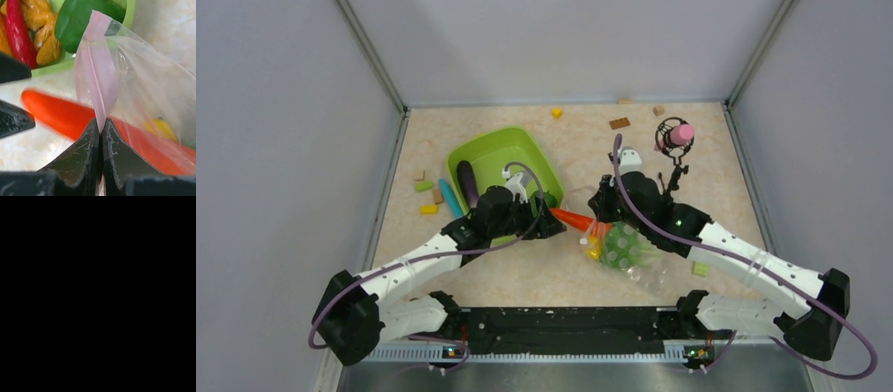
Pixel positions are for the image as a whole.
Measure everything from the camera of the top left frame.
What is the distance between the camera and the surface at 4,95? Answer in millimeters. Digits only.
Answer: 424
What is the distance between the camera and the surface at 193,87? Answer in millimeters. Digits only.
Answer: 309
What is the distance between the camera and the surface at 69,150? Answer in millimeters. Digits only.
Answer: 99
